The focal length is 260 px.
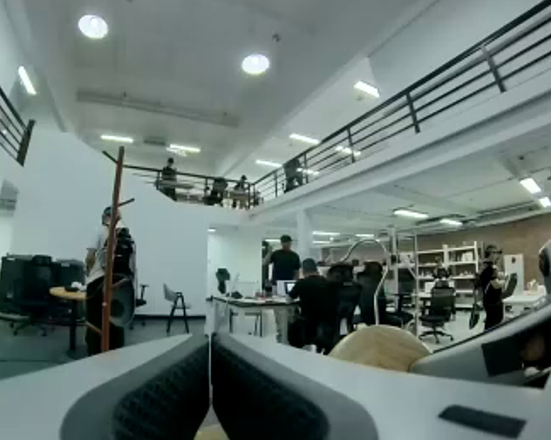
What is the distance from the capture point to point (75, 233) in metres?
4.034

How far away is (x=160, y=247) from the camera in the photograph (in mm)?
5122

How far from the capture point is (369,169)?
449.9 cm

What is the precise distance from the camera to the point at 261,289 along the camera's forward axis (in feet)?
11.451

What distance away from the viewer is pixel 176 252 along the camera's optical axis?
17.450 ft

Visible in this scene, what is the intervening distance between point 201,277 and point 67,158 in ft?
13.108

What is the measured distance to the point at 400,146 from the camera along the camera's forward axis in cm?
396.1

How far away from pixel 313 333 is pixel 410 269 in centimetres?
231.6

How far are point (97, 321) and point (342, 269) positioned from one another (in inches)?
100.29

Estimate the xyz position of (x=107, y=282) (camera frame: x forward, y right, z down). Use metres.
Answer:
(1.002, -0.758, 0.303)

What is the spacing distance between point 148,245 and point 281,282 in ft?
10.055

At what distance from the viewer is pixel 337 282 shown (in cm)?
272.6

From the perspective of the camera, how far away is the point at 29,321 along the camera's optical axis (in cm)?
278.4

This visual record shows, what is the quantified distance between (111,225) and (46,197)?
15.047 ft

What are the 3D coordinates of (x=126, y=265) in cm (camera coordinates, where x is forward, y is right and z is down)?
(218.5, -141.8, 46.3)

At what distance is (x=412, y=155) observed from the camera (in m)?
3.932

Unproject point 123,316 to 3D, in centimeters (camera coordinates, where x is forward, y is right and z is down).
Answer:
(201.1, -136.3, 92.5)

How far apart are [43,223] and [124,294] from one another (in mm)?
3477
